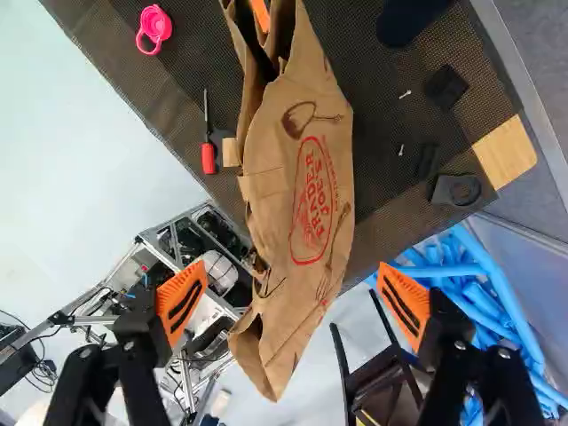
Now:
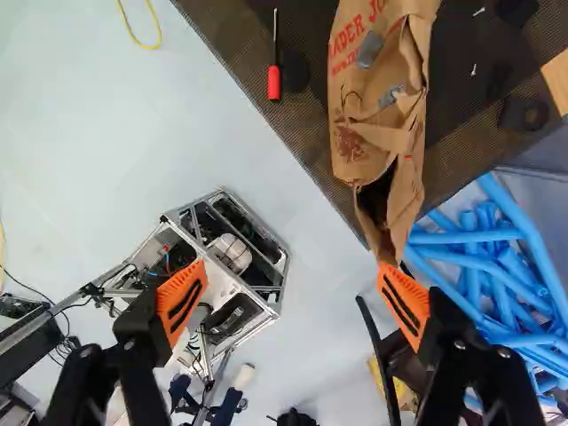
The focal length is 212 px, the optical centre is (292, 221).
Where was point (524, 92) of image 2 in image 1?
[454, 170]
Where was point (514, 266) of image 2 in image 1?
[478, 299]
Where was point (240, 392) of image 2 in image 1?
[217, 419]
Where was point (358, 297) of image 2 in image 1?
[331, 324]
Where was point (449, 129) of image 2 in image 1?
[381, 203]
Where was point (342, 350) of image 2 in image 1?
[318, 375]
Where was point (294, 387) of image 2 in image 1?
[272, 412]
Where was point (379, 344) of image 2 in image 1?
[347, 377]
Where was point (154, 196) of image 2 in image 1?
[126, 226]
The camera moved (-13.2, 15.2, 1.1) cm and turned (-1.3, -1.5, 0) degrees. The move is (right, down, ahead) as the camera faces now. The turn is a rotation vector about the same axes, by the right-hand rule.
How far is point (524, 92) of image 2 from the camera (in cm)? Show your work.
In image 1: (454, 170)
Lens distortion: too large to triangulate
Estimated depth ≈ 42.3 cm
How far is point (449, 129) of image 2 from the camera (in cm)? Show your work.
In image 1: (381, 203)
Lens distortion: small
With the camera's turn undone = (381, 203) rotated by (1.3, 1.5, 0) degrees = (388, 198)
Shift in y = 198 - 129 = 69 px
Pixels from centre = 198 - 221 = -23 px
Depth = (focal length * move down - pixels from centre * move ahead) / shift = (212 * 15.2 - (-23) * 1.1) / 69 = (3222.4 - (-25.3)) / 69 = 3247.7 / 69 = 47.1 cm
